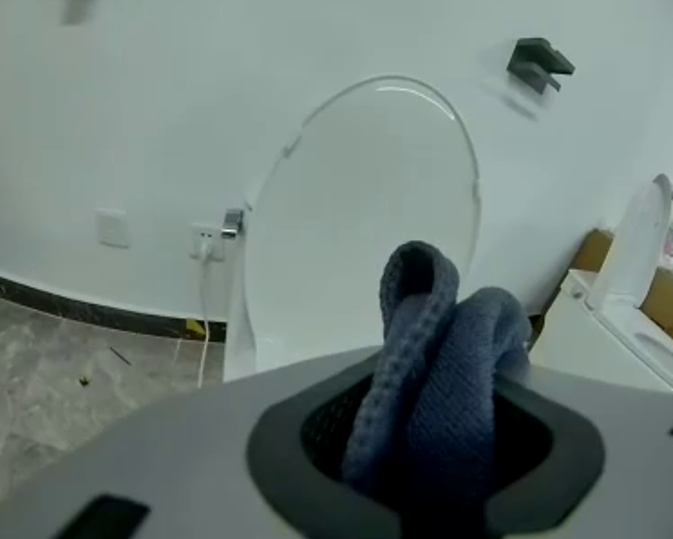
what's the real distance the spot at pixel (359, 154) to the spot at pixel (625, 40)
Give it in mm. Roughly is fine. Don't use digits.
one thousand two hundred nine millimetres
Does the camera see the spot at pixel (625, 40) from a shorter distance than the spot at pixel (359, 154)? Reply YES or NO.
NO
Identify whichever of the spot at pixel (201, 55) and the spot at pixel (503, 208) lies farther from the camera.
the spot at pixel (503, 208)
How far off is the spot at pixel (588, 201) from whoever took this picture? Give it in mm. Roughly is fine. Don't use digits.
eight hundred twenty-nine millimetres
Let me know whether the spot at pixel (274, 255) is farther from the camera than 200 millimetres. Reply YES or NO.
YES
Can you estimate how far the spot at pixel (503, 208) is from the spot at pixel (588, 201)? Give it in mm. Roughly is fine. Don't use digits.
five hundred forty-six millimetres
